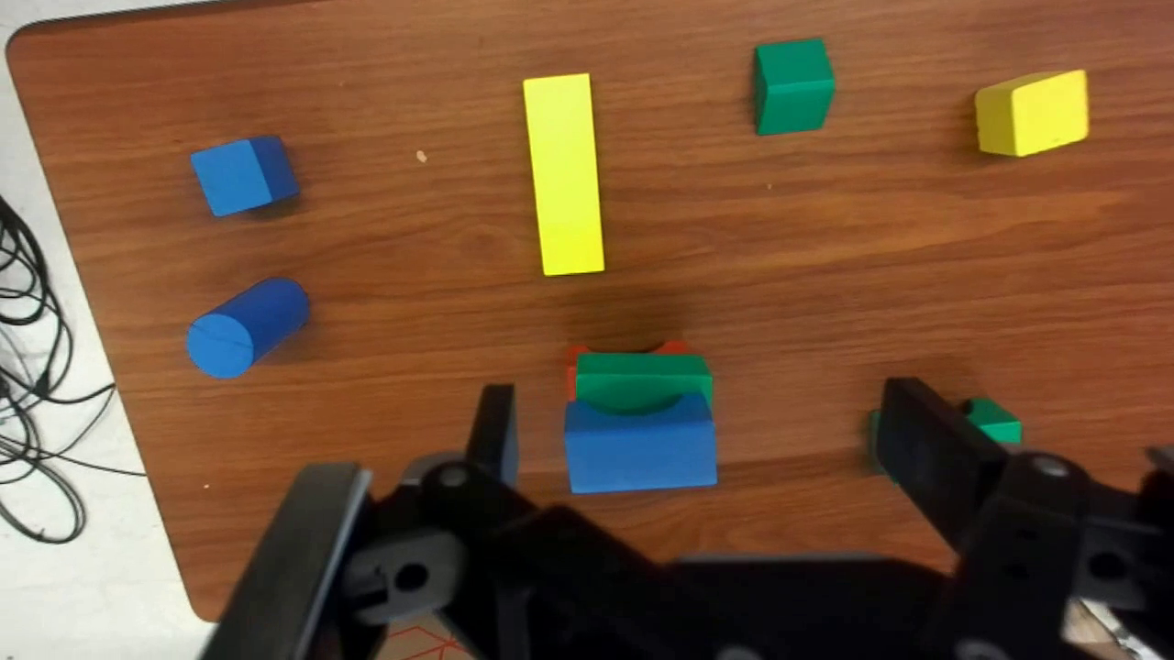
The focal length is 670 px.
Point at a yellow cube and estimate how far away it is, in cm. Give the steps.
Location: (1045, 112)
Opposite edges: (1029, 75), (1036, 153)
Size in pixels = √((1036 − 1029)² + (153 − 75)²) = 78 px
Actual size ≈ 3.2 cm
Distance from the camera = focal length × actual size ÷ size in pixels = 670 × 3.2 ÷ 78 = 27.5 cm
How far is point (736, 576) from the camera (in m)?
0.093
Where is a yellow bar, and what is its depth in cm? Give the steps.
Location: (565, 173)
Opposite edges: (555, 76), (575, 273)
Size in pixels = √((575 − 555)² + (273 − 76)²) = 198 px
Actual size ≈ 9.0 cm
Distance from the camera = focal length × actual size ÷ size in pixels = 670 × 9.0 ÷ 198 = 30.5 cm
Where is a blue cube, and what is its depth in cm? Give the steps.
Location: (239, 175)
Opposite edges: (235, 140), (254, 209)
Size in pixels = √((254 − 235)² + (209 − 140)²) = 72 px
Actual size ≈ 3.0 cm
Distance from the camera = focal length × actual size ÷ size in pixels = 670 × 3.0 ÷ 72 = 27.9 cm
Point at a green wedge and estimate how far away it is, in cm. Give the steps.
Location: (794, 87)
Opposite edges: (789, 41), (798, 131)
Size in pixels = √((798 − 789)² + (131 − 41)²) = 90 px
Actual size ≈ 3.9 cm
Distance from the camera = focal length × actual size ÷ size in pixels = 670 × 3.9 ÷ 90 = 29.0 cm
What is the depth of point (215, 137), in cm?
32.3
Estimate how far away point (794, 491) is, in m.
0.388
